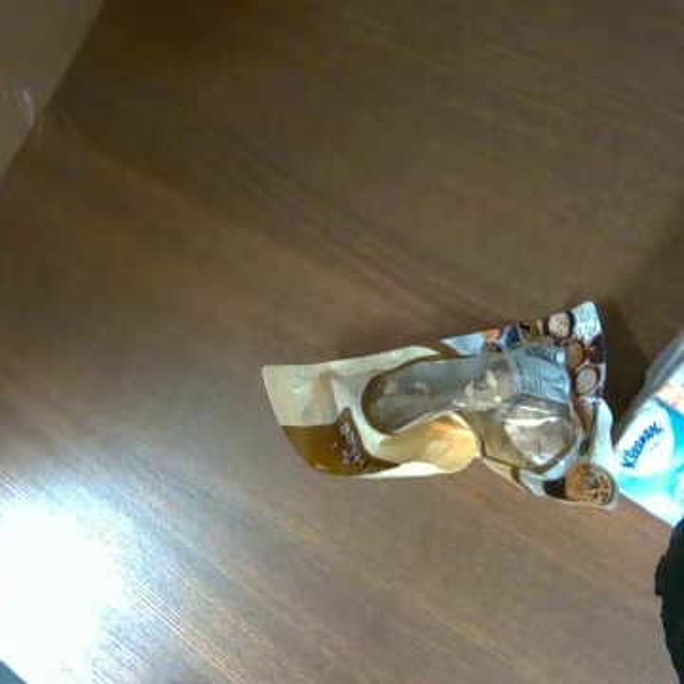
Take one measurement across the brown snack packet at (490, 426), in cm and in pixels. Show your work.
Real size ≈ 18.1 cm
Edge pixels: (307, 463), (605, 403)
Size in pixels = √((605 − 307)² + (463 − 403)²) = 304 px
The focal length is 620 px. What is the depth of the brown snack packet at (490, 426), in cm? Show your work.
Depth = focal length × real size / size in pixels = 620 × 18.1 / 304 = 36.9 cm
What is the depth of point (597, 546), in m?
0.382
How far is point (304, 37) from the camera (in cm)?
50.1
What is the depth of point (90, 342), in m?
0.496
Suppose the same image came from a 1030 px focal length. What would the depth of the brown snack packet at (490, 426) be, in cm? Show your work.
Depth = focal length × real size / size in pixels = 1030 × 18.1 / 304 = 61.3 cm
